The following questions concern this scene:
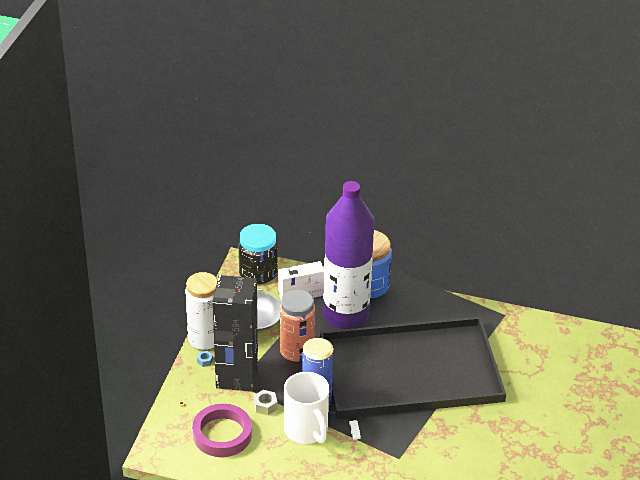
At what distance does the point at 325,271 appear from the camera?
2.80 meters

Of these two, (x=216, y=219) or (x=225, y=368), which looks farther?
(x=216, y=219)

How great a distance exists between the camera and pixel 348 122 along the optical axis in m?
4.77

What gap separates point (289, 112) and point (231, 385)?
2187mm

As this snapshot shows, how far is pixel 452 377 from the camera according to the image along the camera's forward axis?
2756 millimetres

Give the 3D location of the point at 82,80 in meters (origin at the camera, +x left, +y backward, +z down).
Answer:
(0.772, -4.910, -0.519)

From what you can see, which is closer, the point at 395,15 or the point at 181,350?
the point at 181,350

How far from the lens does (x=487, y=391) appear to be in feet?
8.96

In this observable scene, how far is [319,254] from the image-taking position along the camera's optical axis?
4.29m

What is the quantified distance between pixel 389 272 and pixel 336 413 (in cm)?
34.9

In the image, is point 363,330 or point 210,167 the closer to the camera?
point 363,330

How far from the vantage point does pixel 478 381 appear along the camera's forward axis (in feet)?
9.02

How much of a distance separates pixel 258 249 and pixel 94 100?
2094mm

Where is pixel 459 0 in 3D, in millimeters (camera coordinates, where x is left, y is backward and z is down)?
(-491, -5320, -844)

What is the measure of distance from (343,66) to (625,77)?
93.1 centimetres

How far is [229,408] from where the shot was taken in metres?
2.66

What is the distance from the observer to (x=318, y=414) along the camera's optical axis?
2.57 m

